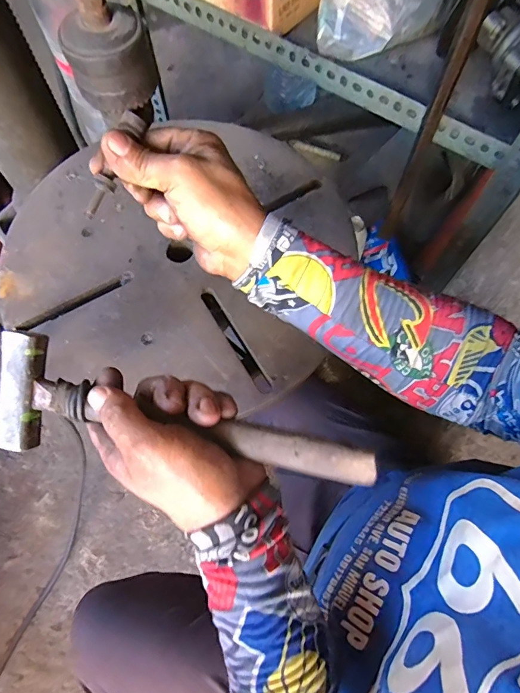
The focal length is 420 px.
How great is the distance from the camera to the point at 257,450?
0.849 feet

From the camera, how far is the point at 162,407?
26.3 cm

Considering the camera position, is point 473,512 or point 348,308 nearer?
point 473,512

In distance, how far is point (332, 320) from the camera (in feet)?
1.003

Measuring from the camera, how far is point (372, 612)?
293mm

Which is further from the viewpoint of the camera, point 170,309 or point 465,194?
point 465,194

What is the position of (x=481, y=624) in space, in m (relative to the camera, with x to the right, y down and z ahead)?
(0.117, 0.147, 0.212)

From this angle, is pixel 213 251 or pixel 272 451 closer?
pixel 272 451

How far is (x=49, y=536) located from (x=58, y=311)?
1.850 feet

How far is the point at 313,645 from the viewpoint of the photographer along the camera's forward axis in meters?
0.248

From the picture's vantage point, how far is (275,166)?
0.535 m

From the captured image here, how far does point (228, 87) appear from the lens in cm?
131.2

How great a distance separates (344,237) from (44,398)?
35.8cm

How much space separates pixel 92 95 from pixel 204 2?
43.1 cm

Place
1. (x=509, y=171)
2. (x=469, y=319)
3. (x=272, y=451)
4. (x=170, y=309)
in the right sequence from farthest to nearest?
(x=509, y=171) → (x=170, y=309) → (x=469, y=319) → (x=272, y=451)

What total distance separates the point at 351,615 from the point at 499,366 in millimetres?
212

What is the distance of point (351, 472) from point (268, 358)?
196 millimetres

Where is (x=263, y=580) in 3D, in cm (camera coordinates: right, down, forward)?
(0.2, 13.7, 23.8)

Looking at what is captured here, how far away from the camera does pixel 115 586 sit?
510 millimetres

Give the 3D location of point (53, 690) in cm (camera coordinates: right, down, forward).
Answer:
(-36.1, 60.1, 70.4)

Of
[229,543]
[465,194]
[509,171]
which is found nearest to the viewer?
[229,543]

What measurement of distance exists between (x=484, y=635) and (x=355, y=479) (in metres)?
0.098

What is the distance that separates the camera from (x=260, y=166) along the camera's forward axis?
1.759 ft
